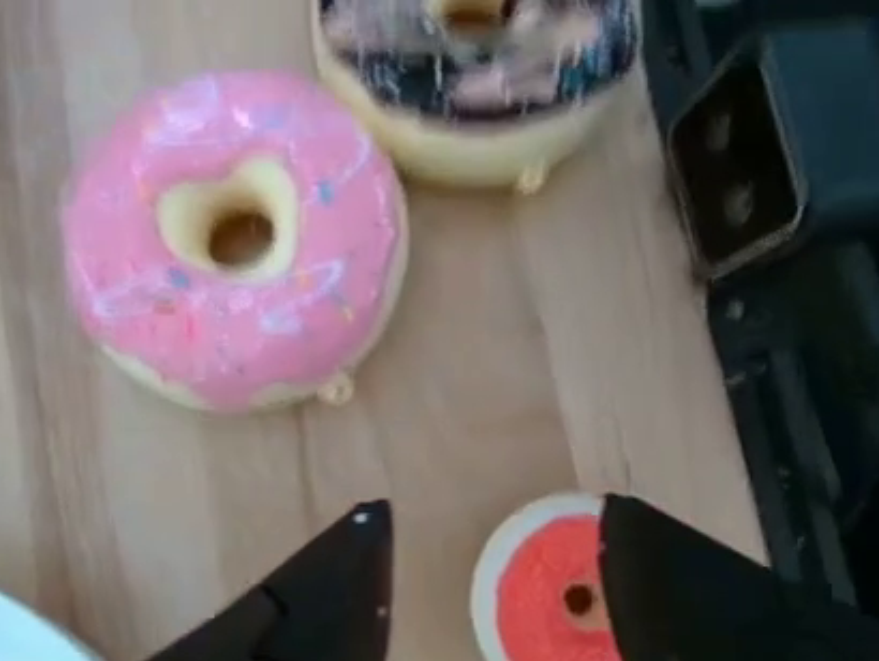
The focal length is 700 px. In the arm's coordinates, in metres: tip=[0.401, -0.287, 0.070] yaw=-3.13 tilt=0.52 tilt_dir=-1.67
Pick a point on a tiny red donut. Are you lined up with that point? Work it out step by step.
Tiny red donut: pixel (556, 629)
Where the gripper would land: (448, 513)
Error right in the image: about 0.022 m
Error up in the image: about -0.026 m
Image right, in the arm's axes = (cos(yaw), sin(yaw)) = (cos(-3.13), sin(-3.13)) = (-1.000, -0.012)
Image up, in the arm's axes = (-sin(yaw), cos(yaw)) = (0.012, -1.000)
Move = error right * image right + error up * image up = 0.022 * (-1.000, -0.012) + (-0.026) * (0.012, -1.000) = (-0.022, 0.026) m
Target = tip + move = (0.401, -0.287) + (-0.022, 0.026) = (0.379, -0.261) m
Length of the move = sqrt((-0.022)^2 + 0.026^2) = 0.034 m
Lined up (within 0.02 m)? 0.034 >= 0.02, so no
